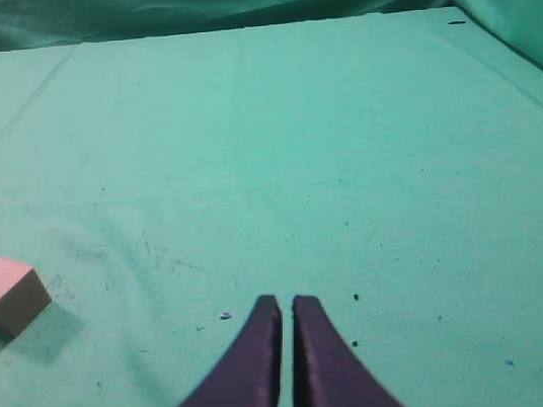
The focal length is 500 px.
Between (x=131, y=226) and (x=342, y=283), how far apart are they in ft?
0.498

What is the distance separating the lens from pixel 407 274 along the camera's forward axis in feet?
0.945

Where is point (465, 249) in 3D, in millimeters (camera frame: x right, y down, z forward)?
(116, 28, 296)

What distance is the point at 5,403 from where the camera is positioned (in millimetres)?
258

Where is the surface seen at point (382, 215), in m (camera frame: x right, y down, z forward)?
(0.073, 0.008, 0.326)

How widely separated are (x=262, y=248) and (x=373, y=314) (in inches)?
3.23

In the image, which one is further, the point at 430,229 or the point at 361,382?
the point at 430,229

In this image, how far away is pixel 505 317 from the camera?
0.855 ft

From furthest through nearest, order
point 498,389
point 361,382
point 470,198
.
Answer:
1. point 470,198
2. point 498,389
3. point 361,382

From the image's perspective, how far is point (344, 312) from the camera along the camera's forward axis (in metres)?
0.276

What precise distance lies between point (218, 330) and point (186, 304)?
28 mm

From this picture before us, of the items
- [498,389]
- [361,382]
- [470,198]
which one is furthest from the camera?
[470,198]

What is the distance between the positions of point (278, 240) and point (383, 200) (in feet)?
0.254

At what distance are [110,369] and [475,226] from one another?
226 mm

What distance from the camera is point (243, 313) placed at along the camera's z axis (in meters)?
0.283

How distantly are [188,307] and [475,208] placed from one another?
19.1cm

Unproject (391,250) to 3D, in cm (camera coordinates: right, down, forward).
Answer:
(7.3, 2.9, 30.3)

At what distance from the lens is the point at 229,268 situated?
1.007ft

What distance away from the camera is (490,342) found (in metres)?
0.251

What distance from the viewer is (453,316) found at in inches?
10.42

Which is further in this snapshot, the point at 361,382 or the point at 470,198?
the point at 470,198

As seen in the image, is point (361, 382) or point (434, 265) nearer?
point (361, 382)

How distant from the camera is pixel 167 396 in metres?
0.249
